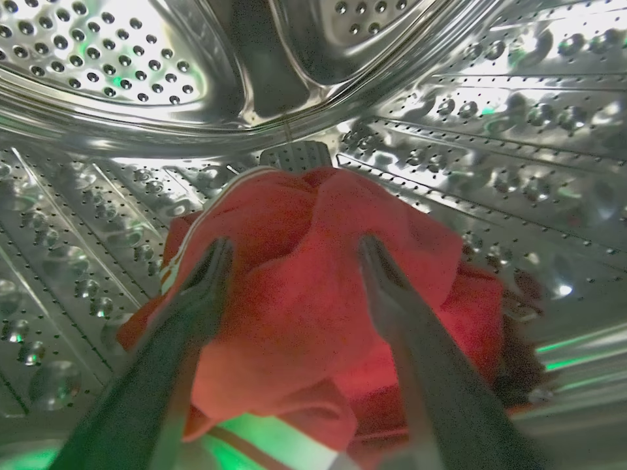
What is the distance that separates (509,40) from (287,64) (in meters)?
0.175

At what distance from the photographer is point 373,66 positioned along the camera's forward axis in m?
0.288

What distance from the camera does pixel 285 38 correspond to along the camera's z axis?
0.261 m

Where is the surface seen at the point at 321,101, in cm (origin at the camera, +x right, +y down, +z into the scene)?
(0.8, -12.9, 30.6)

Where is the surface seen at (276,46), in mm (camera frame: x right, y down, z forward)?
(-31, -159, 262)

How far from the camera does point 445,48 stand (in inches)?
10.49

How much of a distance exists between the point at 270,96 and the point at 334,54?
0.068 m

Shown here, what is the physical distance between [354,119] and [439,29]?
100mm

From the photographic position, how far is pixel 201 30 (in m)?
0.243

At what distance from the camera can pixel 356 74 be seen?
29.6 centimetres

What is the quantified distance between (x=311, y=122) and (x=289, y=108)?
0.091ft

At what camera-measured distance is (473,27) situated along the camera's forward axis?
25.2 cm

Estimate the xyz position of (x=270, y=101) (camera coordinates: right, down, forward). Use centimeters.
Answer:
(-4.2, -12.7, 30.1)

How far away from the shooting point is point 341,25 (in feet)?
0.846

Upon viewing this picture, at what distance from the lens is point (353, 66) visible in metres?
0.289

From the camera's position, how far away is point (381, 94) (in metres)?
0.295
